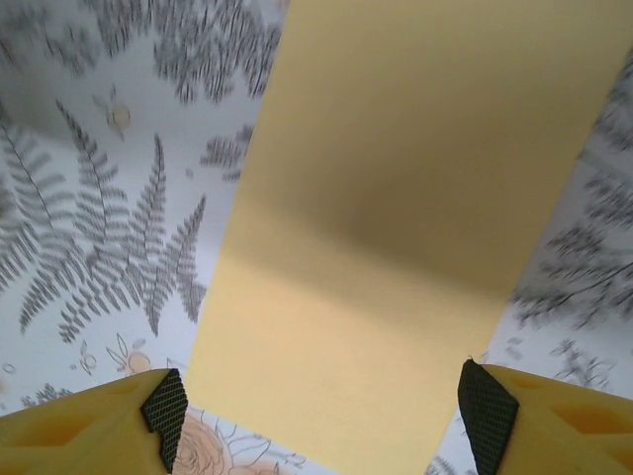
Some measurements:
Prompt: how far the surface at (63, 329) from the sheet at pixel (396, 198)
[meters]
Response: ~0.151 m

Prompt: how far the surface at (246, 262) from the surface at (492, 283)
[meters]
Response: ~0.086 m

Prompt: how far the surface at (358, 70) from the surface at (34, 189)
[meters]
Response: ~0.137 m

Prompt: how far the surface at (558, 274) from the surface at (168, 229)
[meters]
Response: ~0.137 m

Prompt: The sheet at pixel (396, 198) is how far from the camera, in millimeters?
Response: ~128 mm

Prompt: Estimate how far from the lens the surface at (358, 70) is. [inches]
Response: ~4.8 in

